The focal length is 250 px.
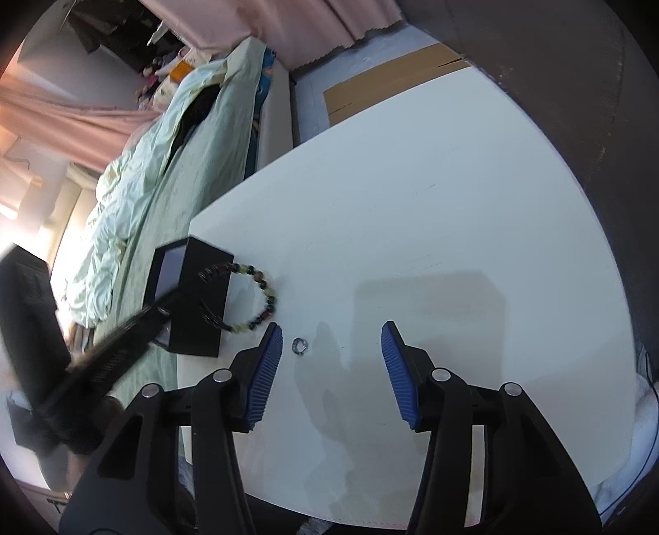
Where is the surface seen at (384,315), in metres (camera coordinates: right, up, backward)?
(0.035, -0.034, -0.163)

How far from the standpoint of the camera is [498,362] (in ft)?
0.37

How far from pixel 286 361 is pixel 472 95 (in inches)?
11.33

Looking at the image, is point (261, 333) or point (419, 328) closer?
point (419, 328)

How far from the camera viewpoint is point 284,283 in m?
0.22

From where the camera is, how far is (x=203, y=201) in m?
0.42

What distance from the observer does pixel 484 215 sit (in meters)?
0.14

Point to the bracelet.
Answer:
(264, 298)

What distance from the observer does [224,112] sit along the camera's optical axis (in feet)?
1.87

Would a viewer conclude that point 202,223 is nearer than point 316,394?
No

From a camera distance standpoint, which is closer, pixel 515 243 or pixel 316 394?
pixel 515 243

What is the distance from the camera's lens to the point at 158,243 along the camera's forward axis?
0.45 metres

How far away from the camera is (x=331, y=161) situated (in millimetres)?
233

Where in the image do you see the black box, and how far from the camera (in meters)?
[202,305], 0.229 meters

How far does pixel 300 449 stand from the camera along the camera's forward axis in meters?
0.16

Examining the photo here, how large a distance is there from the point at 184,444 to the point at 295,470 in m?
0.19

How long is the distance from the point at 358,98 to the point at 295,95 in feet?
1.73

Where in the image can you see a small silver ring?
(300, 346)

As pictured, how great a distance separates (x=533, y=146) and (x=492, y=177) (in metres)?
0.05

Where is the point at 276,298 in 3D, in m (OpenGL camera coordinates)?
(-0.047, -0.030, -0.217)

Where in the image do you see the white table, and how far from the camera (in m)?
(453,185), 0.160 m
